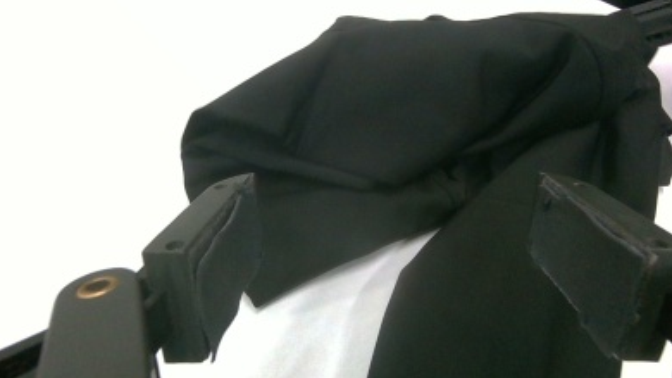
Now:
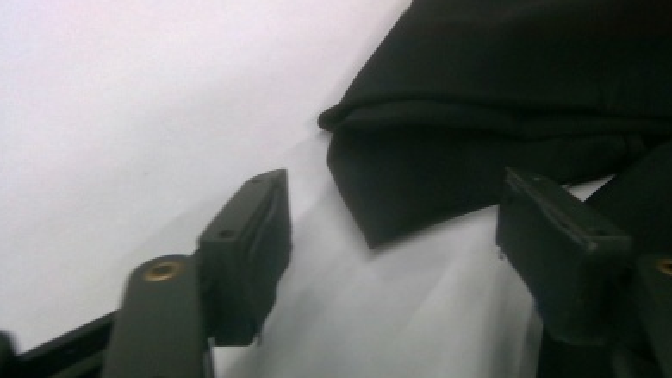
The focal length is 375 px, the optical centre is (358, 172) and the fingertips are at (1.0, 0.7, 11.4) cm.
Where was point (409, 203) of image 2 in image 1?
[289, 256]
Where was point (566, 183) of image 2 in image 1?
[402, 239]
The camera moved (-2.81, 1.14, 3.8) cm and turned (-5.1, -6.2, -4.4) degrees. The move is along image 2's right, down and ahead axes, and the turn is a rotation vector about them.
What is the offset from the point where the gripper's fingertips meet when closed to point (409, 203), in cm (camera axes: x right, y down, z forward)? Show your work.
Same point in image 1: (289, 256)
Lens distortion: small
With the camera's turn undone = (289, 256) rotated by (5.1, 6.2, 4.4) degrees = (326, 217)
Parallax in x = 326 - 409 = -83 px
Pixels from centre = 326 - 358 = -32 px
Depth = (focal length * move right - pixels from centre * move ahead) / parallax = (375 * (-2.81) - (-32) * 3.8) / (-83) = (-1053.75 - (-121.6)) / (-83) = -932.15 / (-83) = 11.2 cm
Right of the camera = (x - centre x) * depth / focal length = (409 - 358) * 11.2 / 375 = 1.5 cm
Down from the camera = (y - centre y) * depth / focal length = (203 - 172) * 11.2 / 375 = 0.9 cm
From the fingertips = (right, down, depth) - fingertips = (1.5, 0.9, 11.2) - (1.0, 0.7, 11.4) = (0.5, 0.2, -0.2) cm
Between the fingers? yes
